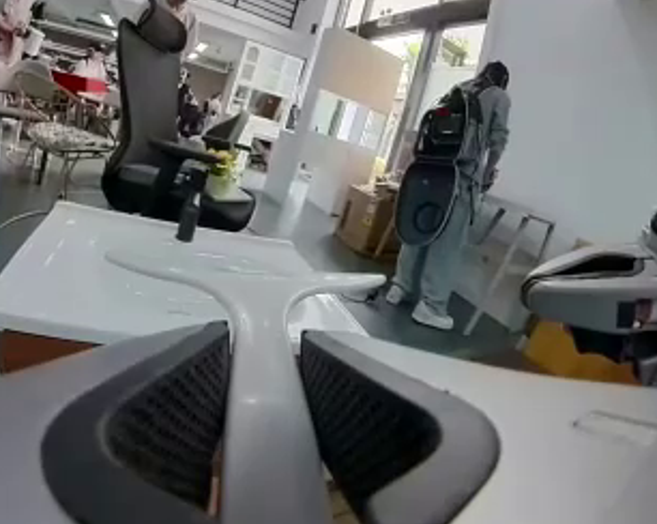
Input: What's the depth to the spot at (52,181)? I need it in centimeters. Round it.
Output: About 170 centimeters.
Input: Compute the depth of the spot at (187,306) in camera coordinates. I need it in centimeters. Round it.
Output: About 52 centimeters.
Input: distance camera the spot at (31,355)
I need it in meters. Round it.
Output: About 0.34 meters.
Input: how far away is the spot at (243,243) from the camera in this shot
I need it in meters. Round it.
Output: About 0.81 meters.
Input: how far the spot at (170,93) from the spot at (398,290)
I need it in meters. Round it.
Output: About 1.66 meters.
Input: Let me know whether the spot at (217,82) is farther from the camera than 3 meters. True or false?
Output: True.
